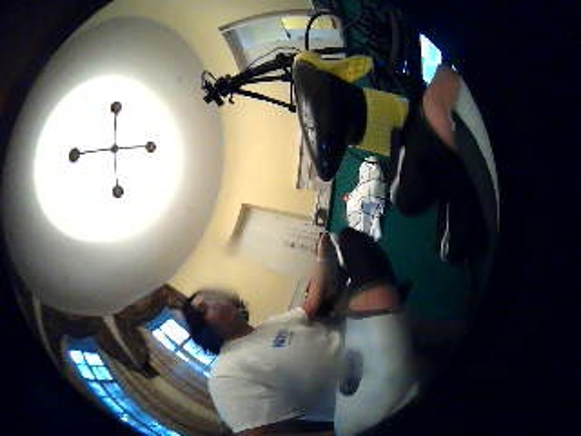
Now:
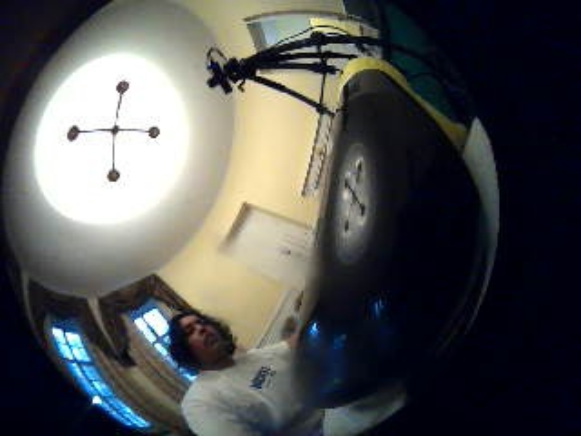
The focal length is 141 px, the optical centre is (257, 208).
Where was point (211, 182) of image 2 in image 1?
[209, 188]
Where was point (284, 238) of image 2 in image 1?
[286, 232]
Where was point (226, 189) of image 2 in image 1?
[224, 194]
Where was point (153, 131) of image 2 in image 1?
[149, 146]
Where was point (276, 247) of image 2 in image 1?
[280, 242]
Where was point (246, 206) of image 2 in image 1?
[245, 206]
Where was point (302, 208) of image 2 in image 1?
[299, 200]
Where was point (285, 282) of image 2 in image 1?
[294, 273]
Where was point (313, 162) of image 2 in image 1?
[302, 157]
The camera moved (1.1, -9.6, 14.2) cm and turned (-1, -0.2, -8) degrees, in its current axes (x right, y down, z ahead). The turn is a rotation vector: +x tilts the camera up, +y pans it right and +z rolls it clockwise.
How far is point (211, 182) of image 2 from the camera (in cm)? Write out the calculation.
Same point in image 1: (209, 188)
Lens distortion: small
Corrected for the turn = (209, 188) rotated by (1, 0.2, 8) degrees = (213, 179)
Parallax in y = 179 - 182 = -3 px, too small to triangulate
Depth by eye ≈ 386.7 cm
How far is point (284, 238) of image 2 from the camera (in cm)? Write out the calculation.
Same point in image 1: (286, 232)
Lens distortion: small
Corrected for the turn = (286, 232) rotated by (1, 0.2, 8) degrees = (283, 233)
Parallax in y = 233 - 238 = -5 px, too small to triangulate
Depth by eye ≈ 336.8 cm
